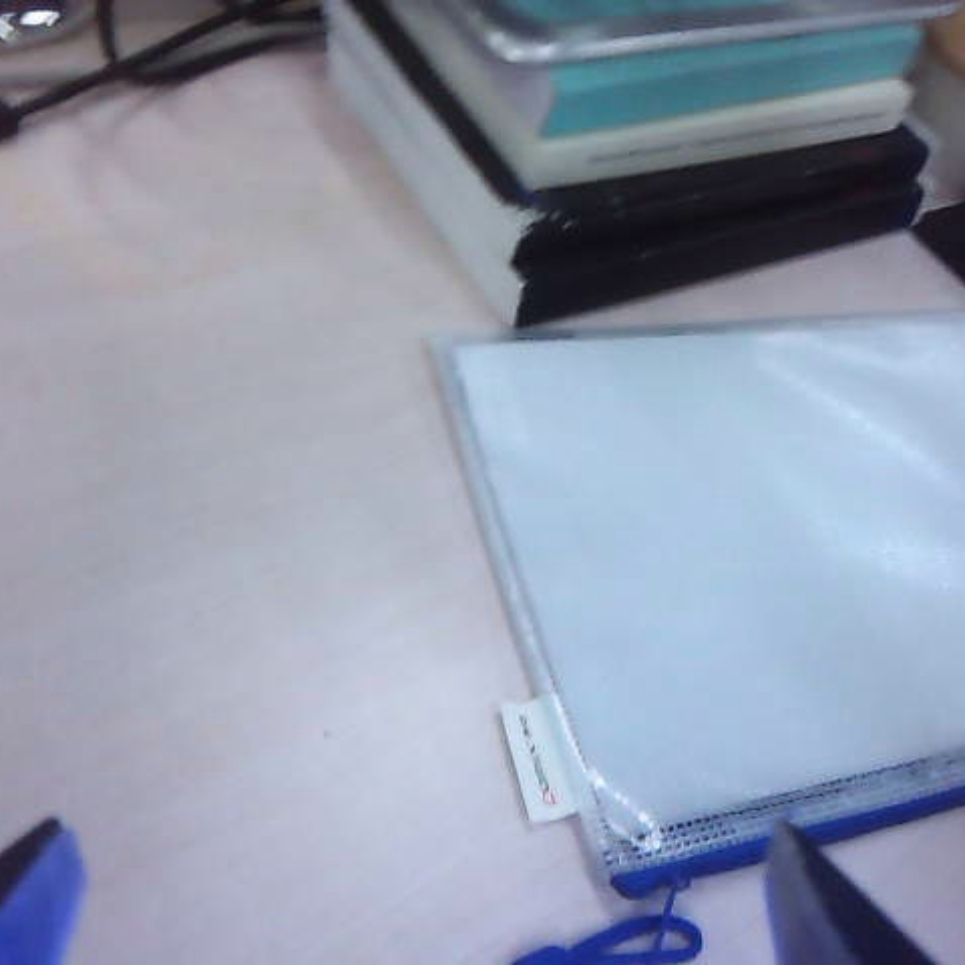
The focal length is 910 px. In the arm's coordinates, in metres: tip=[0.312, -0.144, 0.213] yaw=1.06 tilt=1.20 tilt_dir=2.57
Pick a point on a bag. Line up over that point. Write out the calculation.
Bag: pixel (789, 563)
Spot straight below the gripper: below the picture
Gap right in the picture ≈ 0.160 m
Gap up in the picture ≈ 0.189 m
Picture right, in the arm's axes = (cos(yaw), sin(yaw)) = (cos(1.06), sin(1.06)) = (0.489, 0.872)
Picture up, in the arm's axes = (-sin(yaw), cos(yaw)) = (-0.872, 0.489)
Move = gap right × picture right + gap up × picture up = 0.160 × (0.489, 0.872) + 0.189 × (-0.872, 0.489) = (-0.087, 0.232) m
Goal = tip + move = (0.312, -0.144) + (-0.087, 0.232) = (0.225, 0.088) m
Length of the move = √((-0.087)² + 0.232²) = 0.248 m
Already lined up (within 0.02 m)? 0.248 ≥ 0.02, so no
